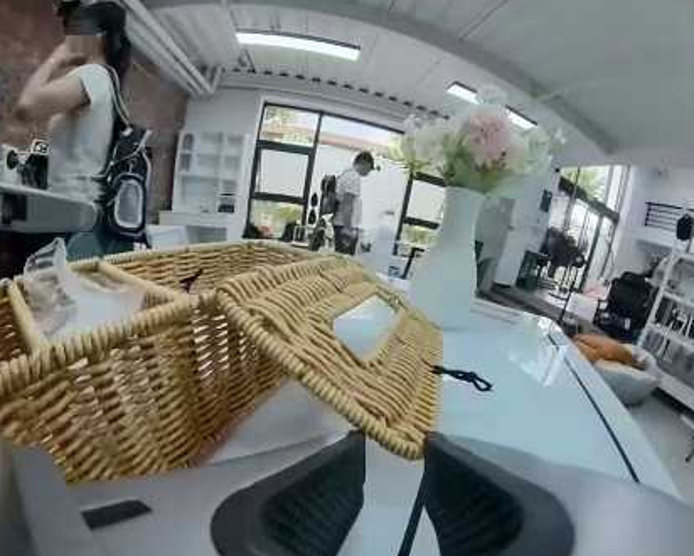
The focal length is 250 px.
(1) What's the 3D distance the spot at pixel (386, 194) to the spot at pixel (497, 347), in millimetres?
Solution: 4467
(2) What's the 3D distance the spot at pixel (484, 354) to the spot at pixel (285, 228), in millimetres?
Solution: 4414
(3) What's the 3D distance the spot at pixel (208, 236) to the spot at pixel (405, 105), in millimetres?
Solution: 3654
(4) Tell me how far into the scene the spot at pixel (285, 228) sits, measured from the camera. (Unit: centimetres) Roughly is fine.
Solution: 441
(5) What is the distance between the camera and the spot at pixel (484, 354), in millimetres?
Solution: 279
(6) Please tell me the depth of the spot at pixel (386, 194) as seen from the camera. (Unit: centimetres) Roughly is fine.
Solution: 445
